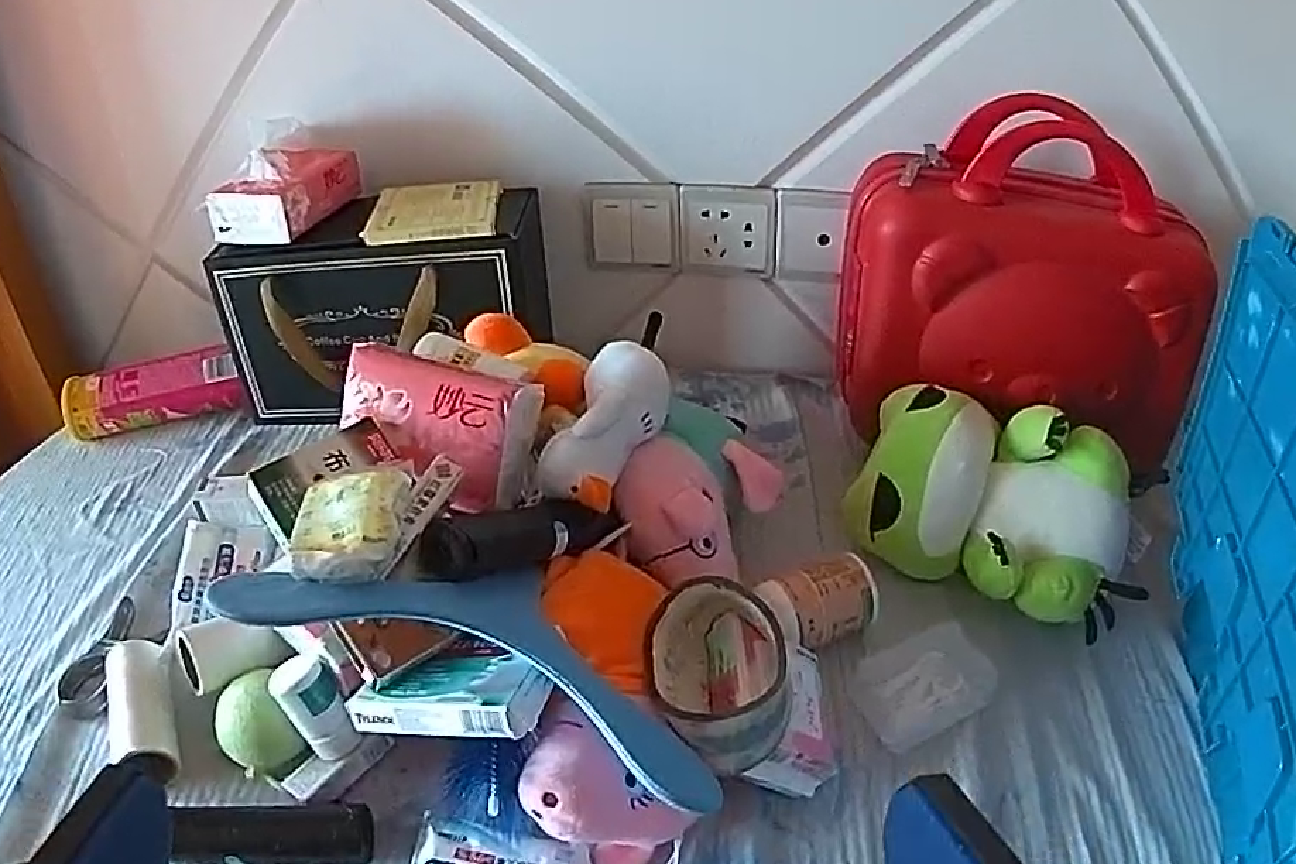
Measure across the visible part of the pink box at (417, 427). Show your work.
Physical span ~ 12.4 cm
Edges: (342, 409), (531, 455)
Span in pixels = sqrt((531 - 342)**2 + (455 - 409)**2) = 195 px
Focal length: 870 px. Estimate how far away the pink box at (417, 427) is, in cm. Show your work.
Depth = focal length * physical span / span in pixels = 870 * 12.4 / 195 = 55.3 cm
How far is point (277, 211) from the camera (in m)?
0.66
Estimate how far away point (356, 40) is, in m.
0.67
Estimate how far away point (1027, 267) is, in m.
0.52
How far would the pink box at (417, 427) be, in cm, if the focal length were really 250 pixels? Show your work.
Depth = focal length * physical span / span in pixels = 250 * 12.4 / 195 = 15.9 cm
